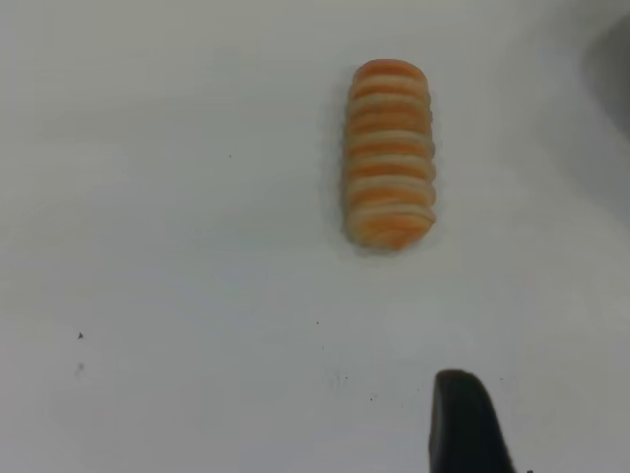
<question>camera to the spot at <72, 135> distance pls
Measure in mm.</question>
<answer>527 millimeters</answer>
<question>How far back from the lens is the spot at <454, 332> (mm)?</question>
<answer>482 millimeters</answer>
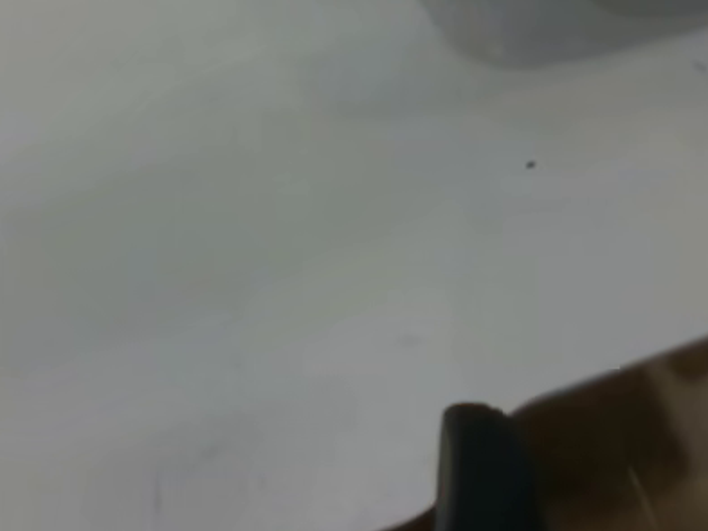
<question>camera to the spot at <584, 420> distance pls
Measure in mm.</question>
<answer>1321 millimeters</answer>
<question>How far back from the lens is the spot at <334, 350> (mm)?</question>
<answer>431 millimeters</answer>
